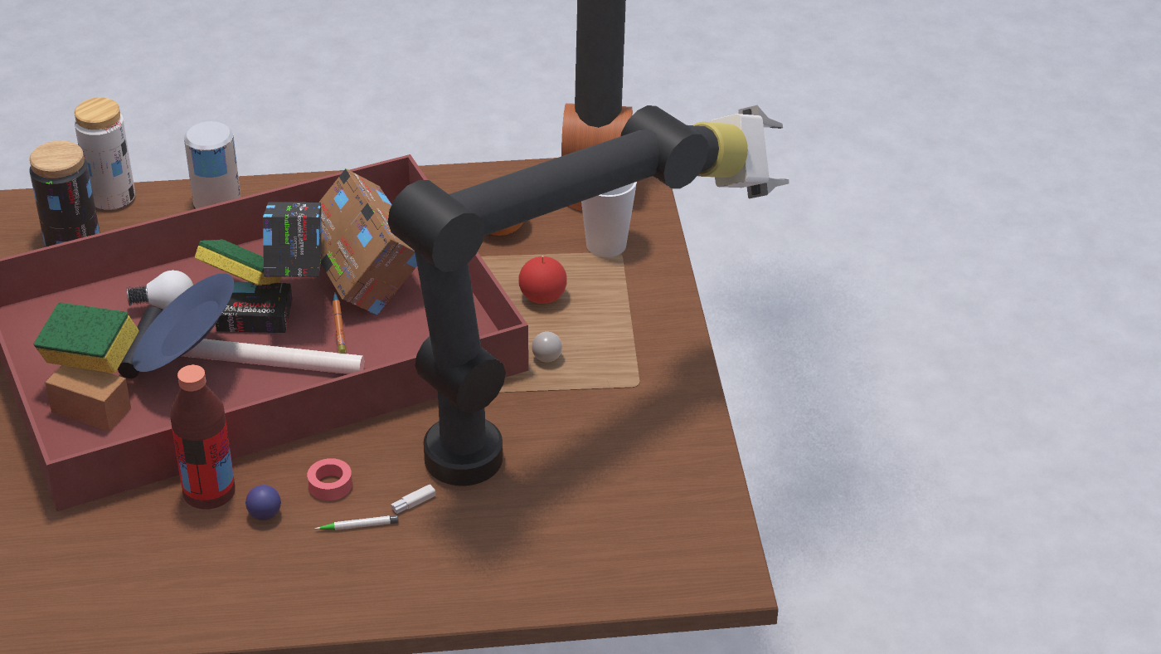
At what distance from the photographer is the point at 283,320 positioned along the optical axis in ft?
8.398

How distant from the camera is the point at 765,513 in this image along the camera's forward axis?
11.661ft

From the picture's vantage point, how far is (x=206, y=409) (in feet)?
7.395

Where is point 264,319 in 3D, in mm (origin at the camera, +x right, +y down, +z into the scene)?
(-404, -9, 2560)

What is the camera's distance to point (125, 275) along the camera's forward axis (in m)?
2.661

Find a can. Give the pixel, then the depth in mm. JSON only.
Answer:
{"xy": [211, 163], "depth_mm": 2701}

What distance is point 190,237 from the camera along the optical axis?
2.673 metres

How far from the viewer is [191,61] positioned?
4.658 meters

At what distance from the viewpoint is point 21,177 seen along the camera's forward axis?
4.302 m

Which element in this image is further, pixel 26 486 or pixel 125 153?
pixel 125 153

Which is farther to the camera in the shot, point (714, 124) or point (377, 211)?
point (377, 211)

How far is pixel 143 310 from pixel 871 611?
1.405 m

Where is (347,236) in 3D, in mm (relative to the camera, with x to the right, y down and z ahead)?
(-301, -117, 2596)

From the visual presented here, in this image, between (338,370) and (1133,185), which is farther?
(1133,185)

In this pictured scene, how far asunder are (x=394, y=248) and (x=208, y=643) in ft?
1.966

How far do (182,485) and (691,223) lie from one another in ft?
6.667

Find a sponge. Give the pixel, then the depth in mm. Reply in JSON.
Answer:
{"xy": [86, 337], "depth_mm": 2414}

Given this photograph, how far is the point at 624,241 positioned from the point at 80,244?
0.715m

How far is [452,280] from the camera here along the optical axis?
2.178m
